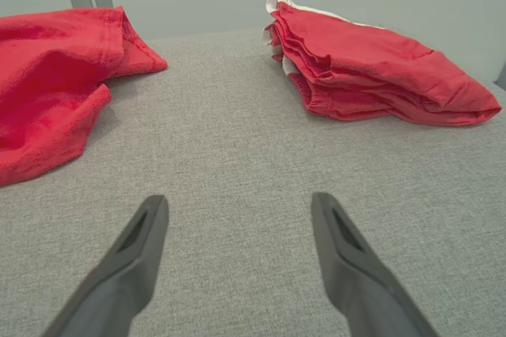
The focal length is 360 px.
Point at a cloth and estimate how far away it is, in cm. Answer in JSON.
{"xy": [364, 72], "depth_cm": 26.3}
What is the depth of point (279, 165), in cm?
26.3
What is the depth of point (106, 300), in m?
0.073
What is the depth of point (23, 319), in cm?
18.9
